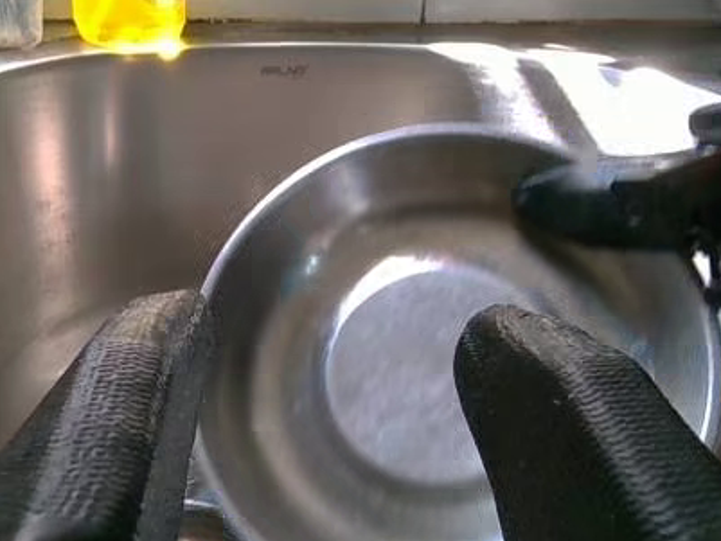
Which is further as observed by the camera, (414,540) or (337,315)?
(337,315)

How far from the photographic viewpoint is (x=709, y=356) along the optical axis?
0.225m

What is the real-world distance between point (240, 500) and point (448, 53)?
14.75 inches

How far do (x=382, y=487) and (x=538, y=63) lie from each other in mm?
357

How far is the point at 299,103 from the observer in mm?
480

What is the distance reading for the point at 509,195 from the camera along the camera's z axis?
9.66 inches

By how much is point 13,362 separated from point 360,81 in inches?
10.98

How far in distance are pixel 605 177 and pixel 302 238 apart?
0.097m

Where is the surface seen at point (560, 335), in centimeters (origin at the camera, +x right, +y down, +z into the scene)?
(2.3, 0.8, 8.8)

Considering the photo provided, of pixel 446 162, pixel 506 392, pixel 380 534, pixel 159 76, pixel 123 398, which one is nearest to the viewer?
pixel 123 398

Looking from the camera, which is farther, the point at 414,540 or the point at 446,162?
the point at 446,162

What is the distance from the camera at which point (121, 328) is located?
0.079m

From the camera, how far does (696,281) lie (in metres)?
0.229

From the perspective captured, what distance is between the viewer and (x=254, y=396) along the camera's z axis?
21.7 centimetres

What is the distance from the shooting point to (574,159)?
0.750ft

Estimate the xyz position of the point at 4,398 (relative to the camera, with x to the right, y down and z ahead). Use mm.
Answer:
(-187, 67, 366)

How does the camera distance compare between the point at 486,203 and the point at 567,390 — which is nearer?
the point at 567,390

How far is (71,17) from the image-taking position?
0.457 m

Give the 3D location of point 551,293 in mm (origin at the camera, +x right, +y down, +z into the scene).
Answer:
(63, 8, 250)

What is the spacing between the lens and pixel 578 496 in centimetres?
7.1

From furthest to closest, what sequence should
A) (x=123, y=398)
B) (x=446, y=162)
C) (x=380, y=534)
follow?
(x=446, y=162) > (x=380, y=534) > (x=123, y=398)

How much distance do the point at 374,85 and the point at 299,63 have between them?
0.053 meters
